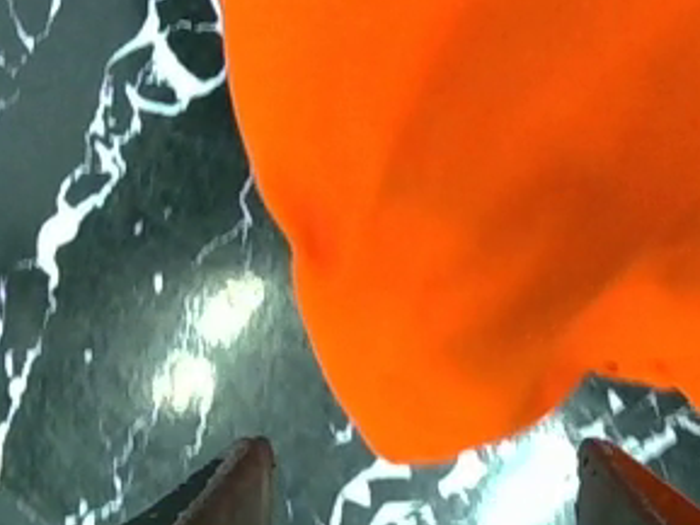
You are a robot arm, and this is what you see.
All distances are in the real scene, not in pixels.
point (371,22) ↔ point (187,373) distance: 13.6 cm.
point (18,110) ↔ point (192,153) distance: 5.0 cm.
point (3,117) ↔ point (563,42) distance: 17.6 cm.
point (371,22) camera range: 14.4 cm.
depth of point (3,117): 25.9 cm.
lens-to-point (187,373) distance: 25.4 cm.
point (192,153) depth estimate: 24.6 cm.
